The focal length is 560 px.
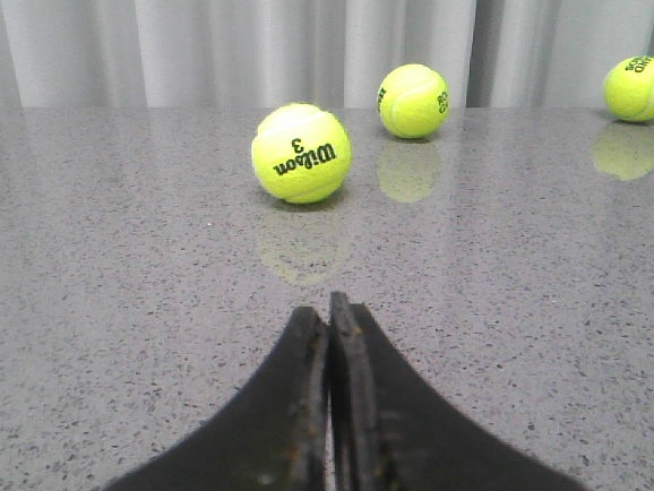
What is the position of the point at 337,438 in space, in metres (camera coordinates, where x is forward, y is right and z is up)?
(0.106, 0.002, -0.036)

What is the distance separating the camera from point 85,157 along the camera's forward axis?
47.3 cm

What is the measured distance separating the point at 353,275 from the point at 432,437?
23.2cm

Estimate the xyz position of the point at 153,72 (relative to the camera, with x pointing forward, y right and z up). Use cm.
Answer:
(60.3, -18.9, 18.8)

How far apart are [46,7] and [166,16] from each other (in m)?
0.125

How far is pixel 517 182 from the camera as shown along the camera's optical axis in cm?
42.0

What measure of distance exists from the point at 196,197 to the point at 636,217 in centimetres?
29.5

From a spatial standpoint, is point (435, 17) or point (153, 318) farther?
point (435, 17)

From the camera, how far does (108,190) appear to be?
1.332ft

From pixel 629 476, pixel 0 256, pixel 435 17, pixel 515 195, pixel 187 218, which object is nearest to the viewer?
pixel 629 476

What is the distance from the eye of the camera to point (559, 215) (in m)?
0.368

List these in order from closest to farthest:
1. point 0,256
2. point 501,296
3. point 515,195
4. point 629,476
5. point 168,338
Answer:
point 629,476, point 168,338, point 501,296, point 0,256, point 515,195

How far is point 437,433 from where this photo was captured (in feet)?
0.223

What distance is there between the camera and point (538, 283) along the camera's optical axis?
0.959 feet

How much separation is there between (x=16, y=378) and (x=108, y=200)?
7.24 inches

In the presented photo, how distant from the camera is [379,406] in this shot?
0.250ft

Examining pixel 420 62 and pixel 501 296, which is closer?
pixel 501 296

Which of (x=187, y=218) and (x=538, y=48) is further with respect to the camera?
(x=538, y=48)

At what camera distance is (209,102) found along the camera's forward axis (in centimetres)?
63.9

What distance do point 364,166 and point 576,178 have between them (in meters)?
0.163

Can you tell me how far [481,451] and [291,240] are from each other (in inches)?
10.85

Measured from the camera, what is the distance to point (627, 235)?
13.44 inches

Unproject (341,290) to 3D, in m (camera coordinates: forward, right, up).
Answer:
(0.285, 0.007, -0.023)
